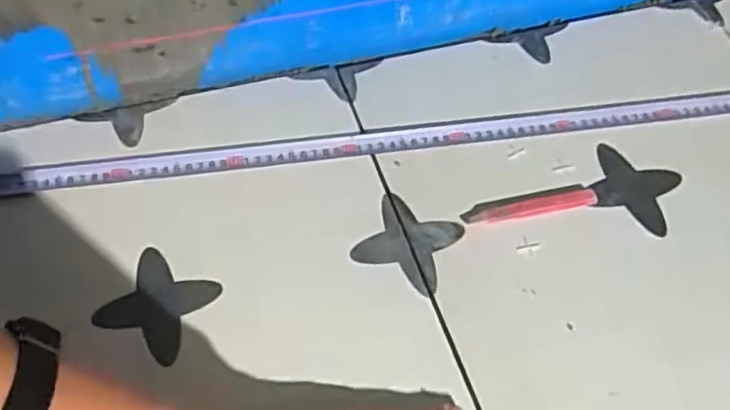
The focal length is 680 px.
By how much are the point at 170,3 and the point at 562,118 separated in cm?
36.1

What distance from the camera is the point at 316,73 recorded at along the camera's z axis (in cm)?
64.2

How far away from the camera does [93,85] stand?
578 mm

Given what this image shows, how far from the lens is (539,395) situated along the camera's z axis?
1.639 feet

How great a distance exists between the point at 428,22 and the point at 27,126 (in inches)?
15.27

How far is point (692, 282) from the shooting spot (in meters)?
0.557

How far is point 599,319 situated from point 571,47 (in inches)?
11.50

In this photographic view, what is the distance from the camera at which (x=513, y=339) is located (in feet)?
1.706

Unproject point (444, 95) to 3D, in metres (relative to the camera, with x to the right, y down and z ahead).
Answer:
(0.076, -0.108, 0.660)

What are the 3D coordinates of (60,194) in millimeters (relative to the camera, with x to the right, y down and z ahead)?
(-254, -9, 544)

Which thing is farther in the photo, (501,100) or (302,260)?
(501,100)

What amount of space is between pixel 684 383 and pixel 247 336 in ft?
1.029

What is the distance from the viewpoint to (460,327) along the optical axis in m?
0.521

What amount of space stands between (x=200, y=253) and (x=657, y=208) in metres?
0.379

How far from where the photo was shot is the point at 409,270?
543 millimetres

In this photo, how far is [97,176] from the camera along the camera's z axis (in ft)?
1.834

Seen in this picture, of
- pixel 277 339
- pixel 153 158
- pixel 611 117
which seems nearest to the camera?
pixel 277 339

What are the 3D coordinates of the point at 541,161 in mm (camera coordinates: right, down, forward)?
(152, -39, 606)

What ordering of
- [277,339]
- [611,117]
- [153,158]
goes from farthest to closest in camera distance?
1. [611,117]
2. [153,158]
3. [277,339]

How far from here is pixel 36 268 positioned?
510 mm

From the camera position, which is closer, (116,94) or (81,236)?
(81,236)

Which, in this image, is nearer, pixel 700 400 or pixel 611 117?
pixel 700 400

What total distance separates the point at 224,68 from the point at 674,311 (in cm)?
42.2
